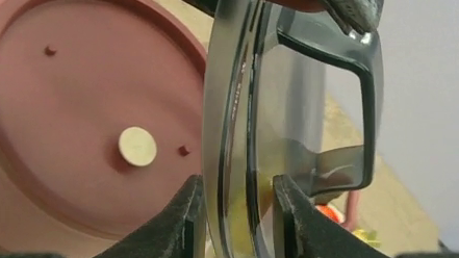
Operator: Do you need to move left to be aligned with the top lid seen at (90, 70)? Return a boolean.
Robot: true
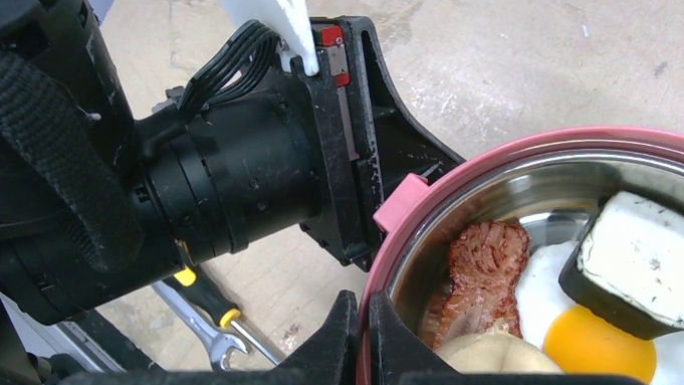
Operator: Do you need to move left to be aligned with the fried egg seen at (679, 362)? Return a boolean.
Robot: false
